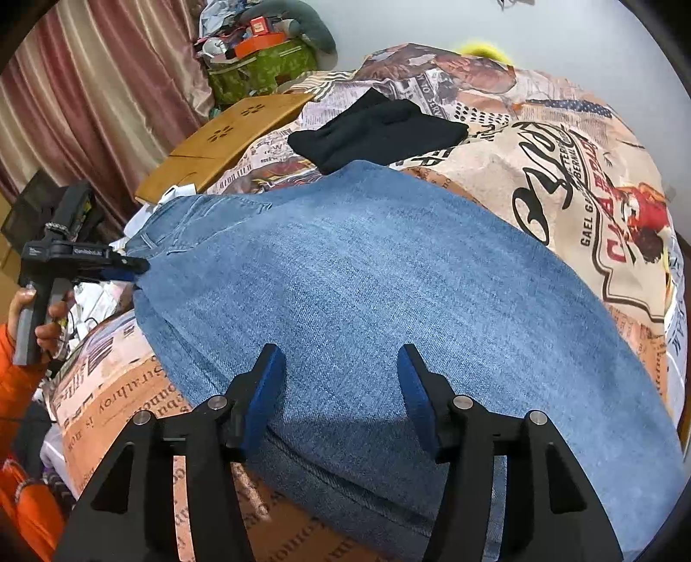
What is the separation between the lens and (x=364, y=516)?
7.6 centimetres

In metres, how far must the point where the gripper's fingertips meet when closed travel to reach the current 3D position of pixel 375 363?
0.02

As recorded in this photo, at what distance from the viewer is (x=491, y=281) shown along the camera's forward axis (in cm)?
14.4

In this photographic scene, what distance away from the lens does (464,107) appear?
0.41 meters

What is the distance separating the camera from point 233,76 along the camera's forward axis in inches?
44.36

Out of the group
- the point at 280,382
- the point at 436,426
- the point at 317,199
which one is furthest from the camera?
the point at 317,199

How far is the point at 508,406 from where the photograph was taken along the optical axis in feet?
0.33

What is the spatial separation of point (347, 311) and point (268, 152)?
0.39m

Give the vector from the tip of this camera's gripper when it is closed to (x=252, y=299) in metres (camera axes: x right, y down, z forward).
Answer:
(-0.049, -0.029, 0.017)

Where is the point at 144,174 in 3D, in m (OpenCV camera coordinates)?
(-1.136, -0.661, 1.155)

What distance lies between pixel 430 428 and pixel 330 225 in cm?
14.3

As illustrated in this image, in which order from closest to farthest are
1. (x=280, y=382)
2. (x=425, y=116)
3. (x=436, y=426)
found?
(x=436, y=426), (x=280, y=382), (x=425, y=116)

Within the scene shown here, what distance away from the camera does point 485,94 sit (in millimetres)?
390

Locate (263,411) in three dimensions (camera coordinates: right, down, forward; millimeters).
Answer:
(-26, 43, 82)

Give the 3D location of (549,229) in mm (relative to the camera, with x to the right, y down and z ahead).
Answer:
(221, -60, 211)

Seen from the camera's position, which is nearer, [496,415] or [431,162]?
[496,415]

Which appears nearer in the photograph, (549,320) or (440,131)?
(549,320)

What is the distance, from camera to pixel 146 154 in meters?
1.12

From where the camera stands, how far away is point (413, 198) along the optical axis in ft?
0.63

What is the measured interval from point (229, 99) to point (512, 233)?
184.1cm

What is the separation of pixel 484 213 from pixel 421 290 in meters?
0.10

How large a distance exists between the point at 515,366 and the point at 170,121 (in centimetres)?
182.4

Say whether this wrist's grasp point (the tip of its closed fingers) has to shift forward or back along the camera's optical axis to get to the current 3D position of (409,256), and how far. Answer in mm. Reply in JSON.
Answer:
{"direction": "forward", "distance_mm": 26}

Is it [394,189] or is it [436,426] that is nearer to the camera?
[436,426]

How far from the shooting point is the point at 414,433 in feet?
0.31

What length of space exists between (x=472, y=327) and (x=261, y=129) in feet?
2.12

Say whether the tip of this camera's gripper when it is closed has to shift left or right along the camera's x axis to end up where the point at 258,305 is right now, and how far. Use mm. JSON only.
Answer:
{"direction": "left", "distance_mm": 45}
